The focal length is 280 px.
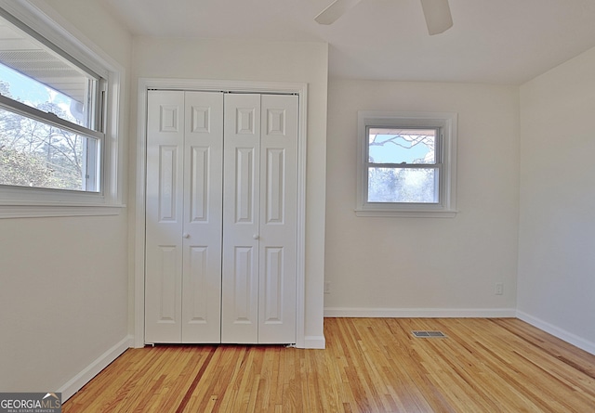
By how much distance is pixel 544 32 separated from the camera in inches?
83.1

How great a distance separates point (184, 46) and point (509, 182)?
137 inches

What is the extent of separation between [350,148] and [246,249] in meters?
1.58

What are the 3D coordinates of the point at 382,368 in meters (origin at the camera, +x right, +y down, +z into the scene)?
(0.62, 1.18, 2.02)

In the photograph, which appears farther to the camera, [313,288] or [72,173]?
[313,288]

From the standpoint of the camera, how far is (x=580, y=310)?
2.41 m

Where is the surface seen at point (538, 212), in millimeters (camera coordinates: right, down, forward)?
(2452, 66, 2822)

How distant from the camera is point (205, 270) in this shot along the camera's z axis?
2271 mm

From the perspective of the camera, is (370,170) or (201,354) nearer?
(201,354)

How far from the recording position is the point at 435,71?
2.80 m

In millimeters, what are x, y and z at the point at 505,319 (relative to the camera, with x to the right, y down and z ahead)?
(2234, 1220, 2986)

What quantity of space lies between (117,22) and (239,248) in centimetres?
193

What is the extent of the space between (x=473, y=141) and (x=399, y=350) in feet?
7.59

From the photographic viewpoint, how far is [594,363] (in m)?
2.15

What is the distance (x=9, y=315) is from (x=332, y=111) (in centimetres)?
287

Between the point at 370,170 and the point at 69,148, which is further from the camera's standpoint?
the point at 370,170

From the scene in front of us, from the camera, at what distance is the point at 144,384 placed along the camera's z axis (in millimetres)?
1795

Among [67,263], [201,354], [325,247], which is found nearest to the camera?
[67,263]

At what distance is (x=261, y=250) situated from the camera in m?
2.29

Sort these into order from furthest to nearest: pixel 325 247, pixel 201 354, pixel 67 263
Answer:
pixel 325 247
pixel 201 354
pixel 67 263

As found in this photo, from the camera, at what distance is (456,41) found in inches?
88.6

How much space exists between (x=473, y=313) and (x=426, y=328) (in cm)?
71

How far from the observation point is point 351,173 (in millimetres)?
3025
